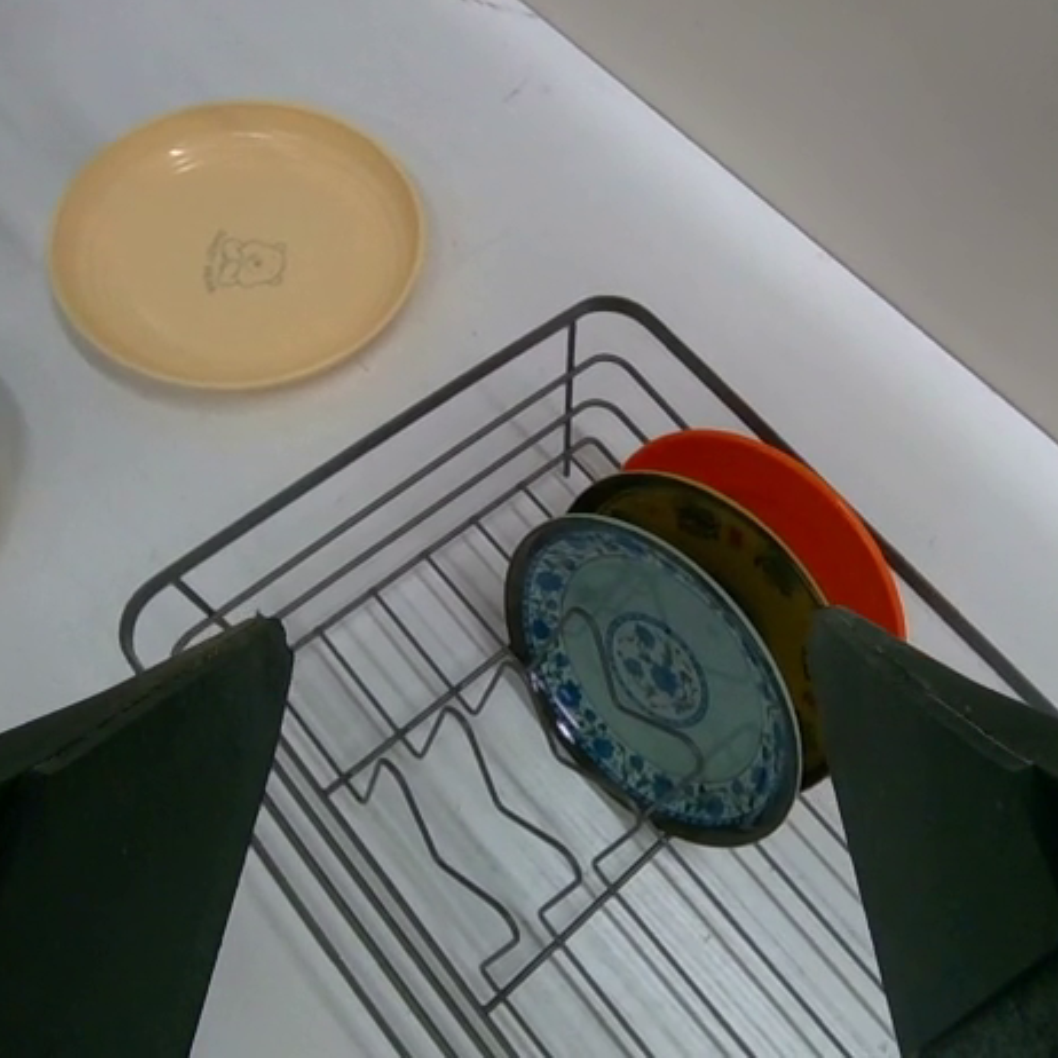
Set the gripper width for the yellow plate at (237,243): how wide is it?
19.9 cm
Which has the larger depth value, the yellow plate at (237,243) or the rack?
The yellow plate
Looking at this photo, what's the depth of the blue plate at (658,685)?
37.3 cm
